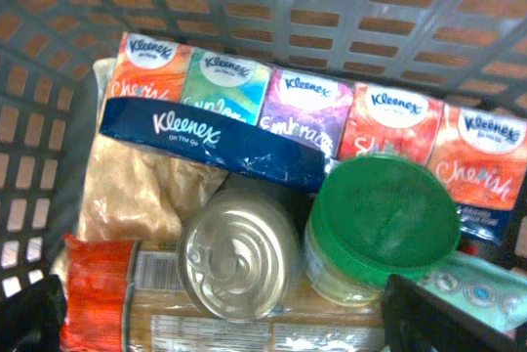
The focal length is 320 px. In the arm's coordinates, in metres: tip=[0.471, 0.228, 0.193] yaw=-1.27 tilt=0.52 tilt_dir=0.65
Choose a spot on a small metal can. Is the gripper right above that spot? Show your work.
Small metal can: pixel (238, 243)
Spot straight below the gripper: (255, 244)
Gap right in the picture: about -0.010 m
Gap up in the picture: about 0.000 m
Picture right, in the arm's axes = (cos(yaw), sin(yaw)) = (cos(-1.27), sin(-1.27)) = (0.296, -0.955)
Picture up, in the arm's axes = (-sin(yaw), cos(yaw)) = (0.955, 0.296)
Move = gap right * picture right + gap up * picture up = -0.010 * (0.296, -0.955) + 0.000 * (0.955, 0.296) = (-0.003, 0.010) m
Goal = tip + move = (0.471, 0.228) + (-0.003, 0.010) = (0.468, 0.238) m
Length of the move = sqrt((-0.003)^2 + 0.010^2) = 0.010 m
Lined up (within 0.02 m)? 0.010 < 0.02, so yes
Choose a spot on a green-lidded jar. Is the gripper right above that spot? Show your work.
Green-lidded jar: pixel (383, 231)
Spot straight below the gripper: (255, 244)
Gap right in the picture: about 0.062 m
Gap up in the picture: about 0.012 m
Picture right, in the arm's axes = (cos(yaw), sin(yaw)) = (cos(-1.27), sin(-1.27)) = (0.296, -0.955)
Picture up, in the arm's axes = (-sin(yaw), cos(yaw)) = (0.955, 0.296)
Move = gap right * picture right + gap up * picture up = 0.062 * (0.296, -0.955) + 0.012 * (0.955, 0.296) = (0.030, -0.056) m
Goal = tip + move = (0.471, 0.228) + (0.030, -0.056) = (0.501, 0.172) m
Length of the move = sqrt(0.030^2 + (-0.056)^2) = 0.064 m
Lined up (within 0.02 m)? 0.064 >= 0.02, so no
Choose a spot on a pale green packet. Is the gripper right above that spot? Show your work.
Pale green packet: pixel (487, 291)
Spot straight below the gripper: (255, 244)
Gap right in the picture: about 0.129 m
Gap up in the picture: about -0.025 m
Picture right, in the arm's axes = (cos(yaw), sin(yaw)) = (cos(-1.27), sin(-1.27)) = (0.296, -0.955)
Picture up, in the arm's axes = (-sin(yaw), cos(yaw)) = (0.955, 0.296)
Move = gap right * picture right + gap up * picture up = 0.129 * (0.296, -0.955) + (-0.025) * (0.955, 0.296) = (0.014, -0.131) m
Goal = tip + move = (0.471, 0.228) + (0.014, -0.131) = (0.485, 0.097) m
Length of the move = sqrt(0.014^2 + (-0.131)^2) = 0.132 m
Lined up (within 0.02 m)? 0.132 >= 0.02, so no
